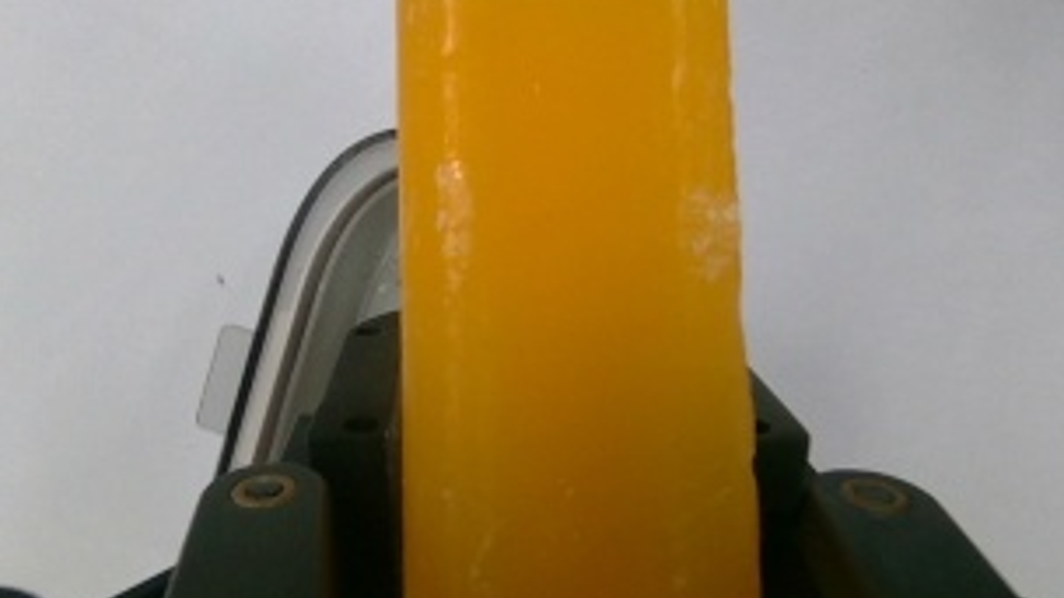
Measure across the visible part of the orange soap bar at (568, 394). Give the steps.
Physical span ≈ 3.4 cm
Edge pixels: (402, 397), (745, 392)
Span in the image = √((745 - 402)² + (397 - 392)²) = 343 px
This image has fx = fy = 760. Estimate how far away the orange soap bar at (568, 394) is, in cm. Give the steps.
Distance = focal length × physical span / span in the image = 760 × 3.4 / 343 = 7.5 cm
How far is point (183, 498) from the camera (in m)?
0.20
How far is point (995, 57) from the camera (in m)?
0.21
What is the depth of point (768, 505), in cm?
8.1
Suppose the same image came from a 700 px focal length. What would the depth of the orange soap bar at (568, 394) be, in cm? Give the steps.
Distance = focal length × physical span / span in the image = 700 × 3.4 / 343 = 6.9 cm
